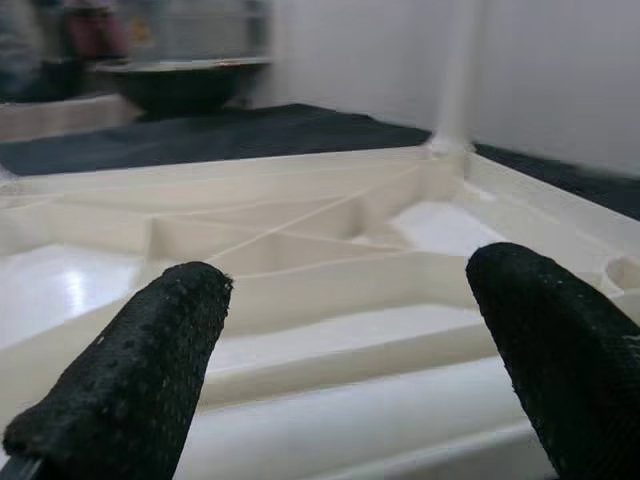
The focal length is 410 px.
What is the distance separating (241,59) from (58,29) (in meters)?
0.477

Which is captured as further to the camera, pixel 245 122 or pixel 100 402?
pixel 245 122

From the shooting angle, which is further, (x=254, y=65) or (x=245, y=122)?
(x=254, y=65)

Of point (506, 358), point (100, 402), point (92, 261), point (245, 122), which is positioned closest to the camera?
point (100, 402)

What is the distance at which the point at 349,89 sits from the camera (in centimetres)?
82.4

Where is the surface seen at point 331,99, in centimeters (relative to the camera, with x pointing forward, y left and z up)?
(85.9, -1.3, 28.0)

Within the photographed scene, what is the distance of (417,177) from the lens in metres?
0.379

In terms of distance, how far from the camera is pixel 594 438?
2.46 inches

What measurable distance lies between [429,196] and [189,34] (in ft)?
2.332

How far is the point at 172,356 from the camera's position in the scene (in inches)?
2.67

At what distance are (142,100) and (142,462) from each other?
967 millimetres

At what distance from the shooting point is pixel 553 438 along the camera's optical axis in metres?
0.072

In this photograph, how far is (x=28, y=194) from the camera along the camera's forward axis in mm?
303

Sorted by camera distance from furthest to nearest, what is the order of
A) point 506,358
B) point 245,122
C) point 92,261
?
point 245,122, point 92,261, point 506,358

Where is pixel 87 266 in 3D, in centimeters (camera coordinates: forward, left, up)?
(26.6, 15.8, -2.3)

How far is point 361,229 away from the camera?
0.314 metres

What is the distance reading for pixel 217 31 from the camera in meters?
0.875

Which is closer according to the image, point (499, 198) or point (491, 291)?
point (491, 291)

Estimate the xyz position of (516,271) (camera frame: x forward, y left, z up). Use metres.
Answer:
(0.083, -0.040, -0.008)

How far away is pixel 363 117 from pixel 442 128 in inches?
14.79

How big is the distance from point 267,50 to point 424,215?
75.5 centimetres

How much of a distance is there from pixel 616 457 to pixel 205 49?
3.171 ft

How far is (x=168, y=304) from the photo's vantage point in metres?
0.074
